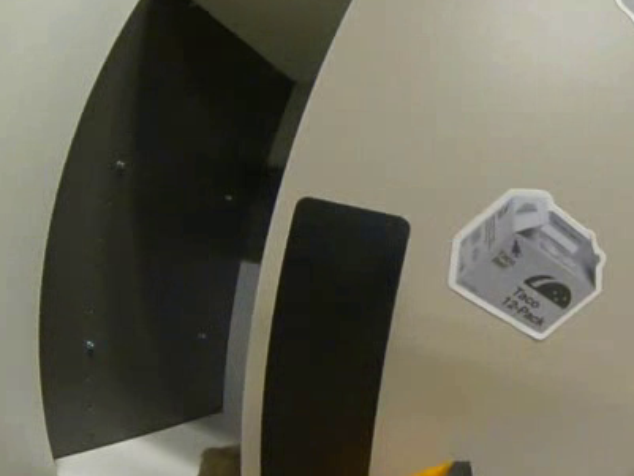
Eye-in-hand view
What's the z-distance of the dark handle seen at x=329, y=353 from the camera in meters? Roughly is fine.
0.17 m
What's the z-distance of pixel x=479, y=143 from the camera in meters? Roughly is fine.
0.16 m
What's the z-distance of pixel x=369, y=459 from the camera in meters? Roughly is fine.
0.17 m
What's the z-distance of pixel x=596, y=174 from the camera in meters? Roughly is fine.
0.15 m
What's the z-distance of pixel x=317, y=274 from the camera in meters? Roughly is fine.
0.17 m
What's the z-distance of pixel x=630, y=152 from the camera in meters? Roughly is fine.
0.14 m
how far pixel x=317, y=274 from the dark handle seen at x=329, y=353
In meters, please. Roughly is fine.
0.03 m
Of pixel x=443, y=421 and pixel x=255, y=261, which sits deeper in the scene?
pixel x=255, y=261
